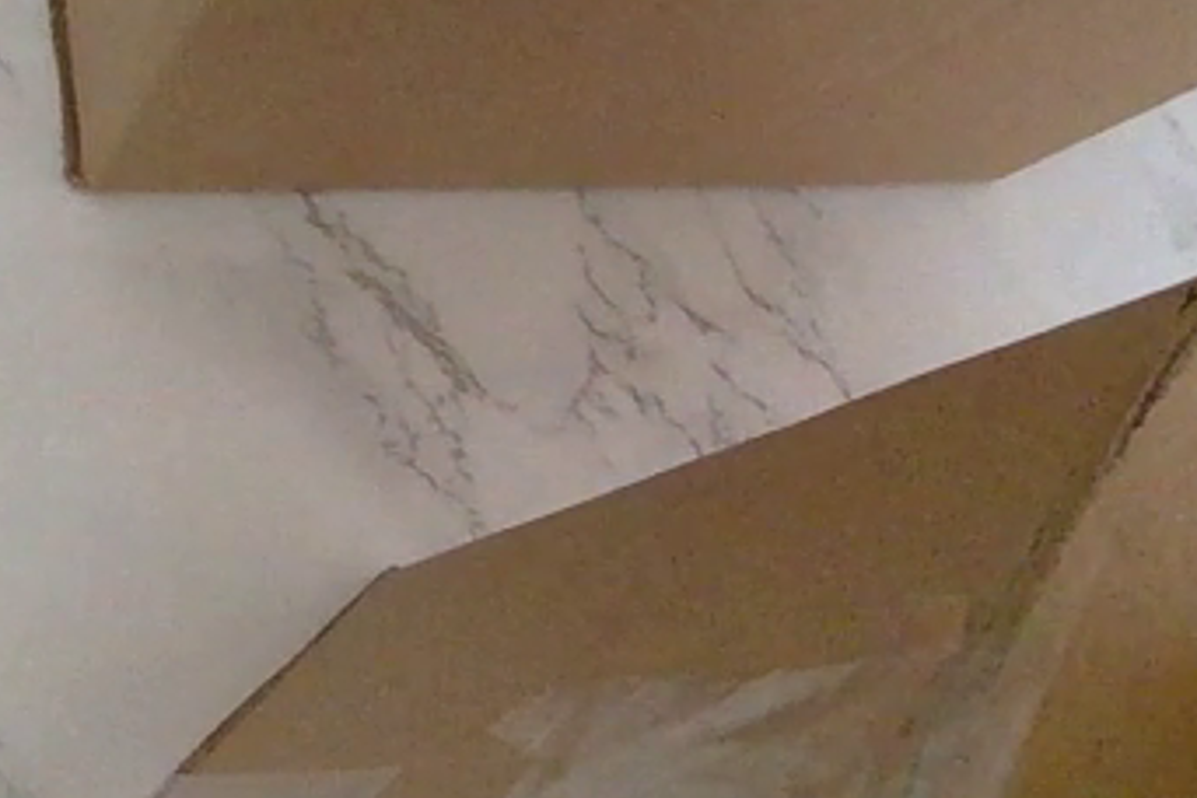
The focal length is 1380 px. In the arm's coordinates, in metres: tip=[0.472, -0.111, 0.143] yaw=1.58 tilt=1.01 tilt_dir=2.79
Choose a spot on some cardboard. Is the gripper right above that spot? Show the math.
Cardboard: at (817, 754)
Spot straight below the gripper: (102, 743)
Gap right in the picture ≈ 0.010 m
Gap up in the picture ≈ -0.006 m
Picture right, in the arm's axes = (cos(yaw), sin(yaw)) = (cos(1.58), sin(1.58)) = (-0.009, 1.000)
Picture up, in the arm's axes = (-sin(yaw), cos(yaw)) = (-1.000, -0.009)
Move = gap right × picture right + gap up × picture up = 0.010 × (-0.009, 1.000) + (-0.006) × (-1.000, -0.009) = (0.006, 0.010) m
Goal = tip + move = (0.472, -0.111) + (0.006, 0.010) = (0.478, -0.101) m
Length of the move = √(0.006² + 0.010²) = 0.012 m
Lined up (within 0.02 m)? 0.012 < 0.02, so yes
